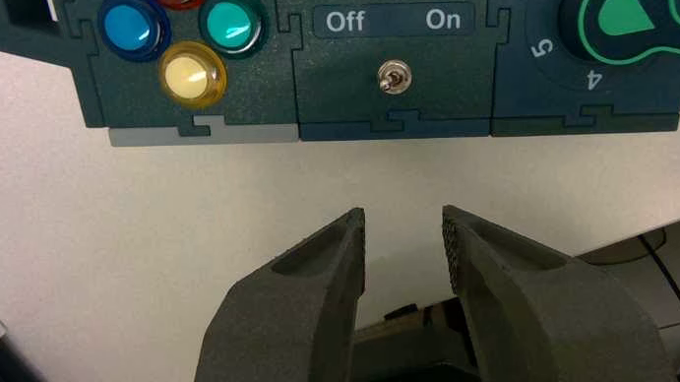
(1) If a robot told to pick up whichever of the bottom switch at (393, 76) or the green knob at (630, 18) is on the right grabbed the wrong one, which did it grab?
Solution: the bottom switch
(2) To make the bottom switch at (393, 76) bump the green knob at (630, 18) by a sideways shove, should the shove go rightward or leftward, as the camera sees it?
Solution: rightward
